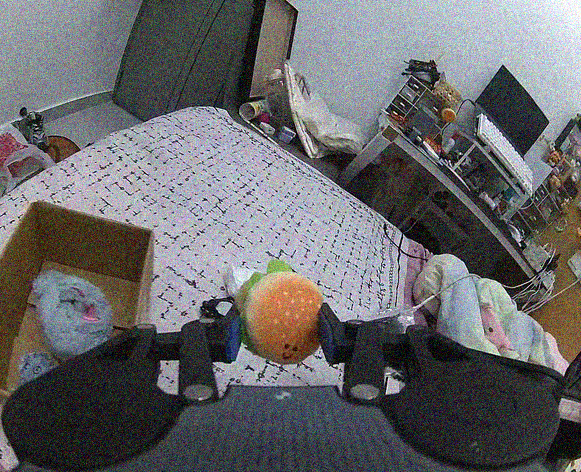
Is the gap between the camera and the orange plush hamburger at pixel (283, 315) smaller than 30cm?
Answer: Yes.
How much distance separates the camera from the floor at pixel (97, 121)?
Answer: Around 114.0cm.
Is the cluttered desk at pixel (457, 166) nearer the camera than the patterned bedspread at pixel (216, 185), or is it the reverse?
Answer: The patterned bedspread.
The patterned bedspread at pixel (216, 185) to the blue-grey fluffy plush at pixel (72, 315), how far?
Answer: Around 36.3cm.
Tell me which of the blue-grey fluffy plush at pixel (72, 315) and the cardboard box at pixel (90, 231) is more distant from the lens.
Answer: The cardboard box.
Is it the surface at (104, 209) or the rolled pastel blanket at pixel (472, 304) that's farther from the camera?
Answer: The rolled pastel blanket at pixel (472, 304).
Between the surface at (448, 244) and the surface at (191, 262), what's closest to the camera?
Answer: The surface at (191, 262).
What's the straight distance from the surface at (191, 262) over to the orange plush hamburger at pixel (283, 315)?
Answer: Around 28.3cm.
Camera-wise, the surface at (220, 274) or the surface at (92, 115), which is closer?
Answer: The surface at (220, 274).
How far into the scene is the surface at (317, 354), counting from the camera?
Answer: Around 35.3cm.
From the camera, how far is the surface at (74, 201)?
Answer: Around 33.1cm.
